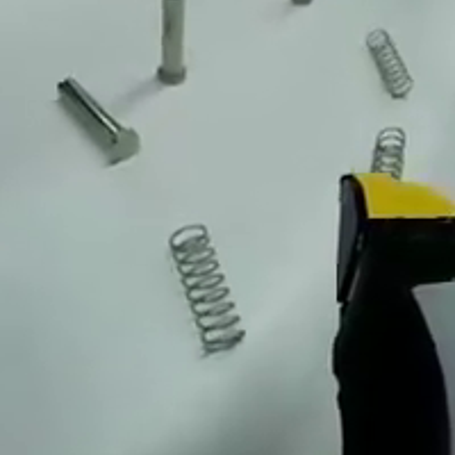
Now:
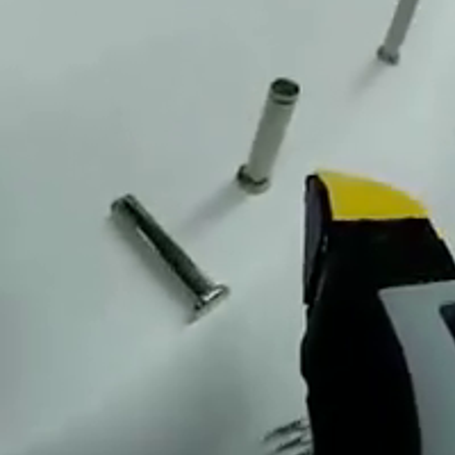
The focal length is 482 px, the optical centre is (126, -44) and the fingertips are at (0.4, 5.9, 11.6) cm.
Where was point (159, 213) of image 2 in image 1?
[90, 88]
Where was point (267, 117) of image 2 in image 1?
[166, 14]
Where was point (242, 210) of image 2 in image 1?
[159, 95]
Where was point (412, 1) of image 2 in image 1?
out of view
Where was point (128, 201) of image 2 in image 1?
[69, 81]
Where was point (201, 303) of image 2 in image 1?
[116, 144]
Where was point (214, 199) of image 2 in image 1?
[137, 90]
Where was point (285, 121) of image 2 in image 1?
[180, 14]
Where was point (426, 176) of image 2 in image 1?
[331, 90]
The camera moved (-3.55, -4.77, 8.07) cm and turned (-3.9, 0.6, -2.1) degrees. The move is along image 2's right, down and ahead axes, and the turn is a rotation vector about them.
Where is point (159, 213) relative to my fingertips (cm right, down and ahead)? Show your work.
In image 1: (90, 88)
Lens distortion: too large to triangulate
Estimated depth ≈ 17.8 cm
Right of the camera ≈ 1.4 cm
Down from the camera ≈ 10.6 cm
Offset = (right, down, depth) − fingertips = (1.4, 10.6, 17.8) − (0.4, 5.9, 11.6) = (1.0, 4.7, 6.2) cm
Is that point where the fingertips would close? no
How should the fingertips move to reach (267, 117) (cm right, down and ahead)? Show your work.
In image 1: (166, 14)
Lens distortion: too large to triangulate
Estimated depth ≈ 16.8 cm
Right of the camera ≈ 5.3 cm
Down from the camera ≈ 6.0 cm
Offset = (right, down, depth) − fingertips = (5.3, 6.0, 16.8) − (0.4, 5.9, 11.6) = (4.9, 0.1, 5.2) cm
Is that point where the fingertips would close? no
